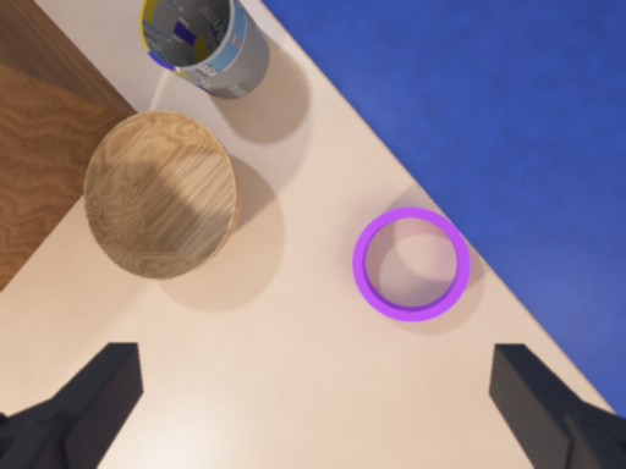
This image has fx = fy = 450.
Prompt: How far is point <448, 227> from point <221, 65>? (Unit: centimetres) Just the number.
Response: 22

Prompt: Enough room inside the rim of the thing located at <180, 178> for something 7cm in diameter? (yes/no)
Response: yes

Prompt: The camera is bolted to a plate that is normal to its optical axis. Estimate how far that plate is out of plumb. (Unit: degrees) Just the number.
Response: 76

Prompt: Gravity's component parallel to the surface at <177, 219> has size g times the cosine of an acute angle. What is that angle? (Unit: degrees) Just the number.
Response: 90

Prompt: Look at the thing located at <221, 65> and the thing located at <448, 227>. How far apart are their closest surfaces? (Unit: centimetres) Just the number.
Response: 16

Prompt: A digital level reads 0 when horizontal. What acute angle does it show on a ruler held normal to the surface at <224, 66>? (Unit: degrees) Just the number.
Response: 1

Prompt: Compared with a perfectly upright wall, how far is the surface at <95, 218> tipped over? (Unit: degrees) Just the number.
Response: 12

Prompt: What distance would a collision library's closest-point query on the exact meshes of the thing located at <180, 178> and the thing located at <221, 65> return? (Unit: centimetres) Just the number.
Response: 3

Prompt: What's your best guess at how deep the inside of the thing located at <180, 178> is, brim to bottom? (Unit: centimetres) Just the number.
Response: 5

